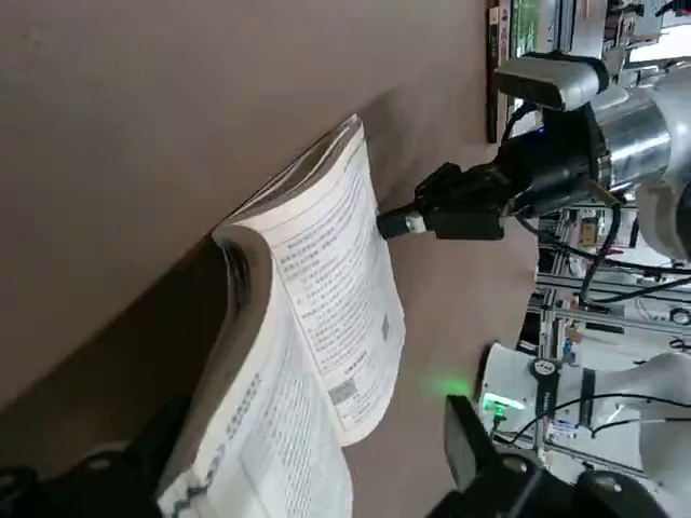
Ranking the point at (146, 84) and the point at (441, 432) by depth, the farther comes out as the point at (441, 432).
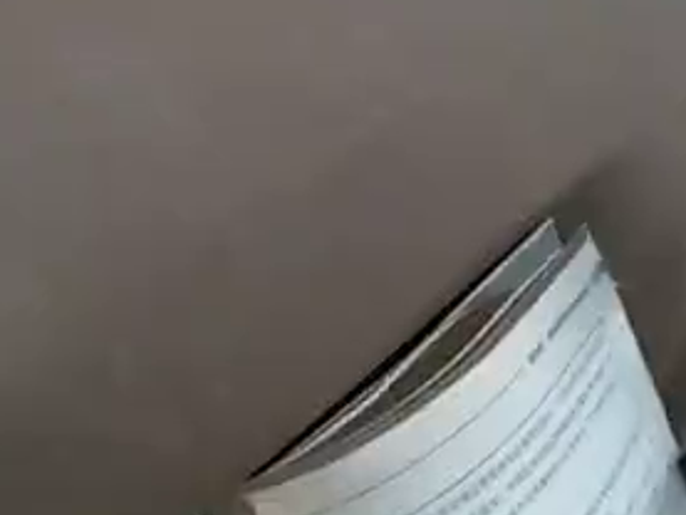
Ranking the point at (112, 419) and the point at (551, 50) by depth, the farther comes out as the point at (551, 50).
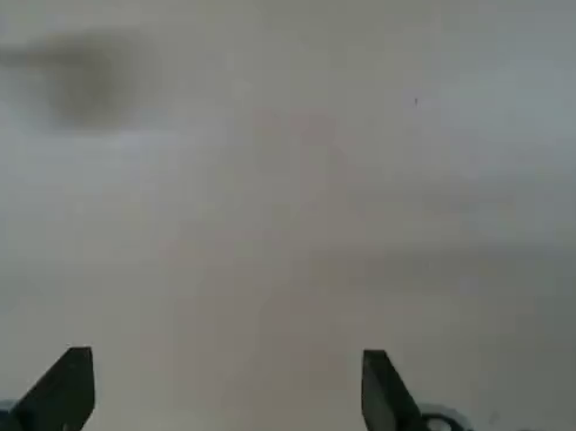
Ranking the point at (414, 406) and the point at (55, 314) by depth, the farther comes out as the point at (55, 314).
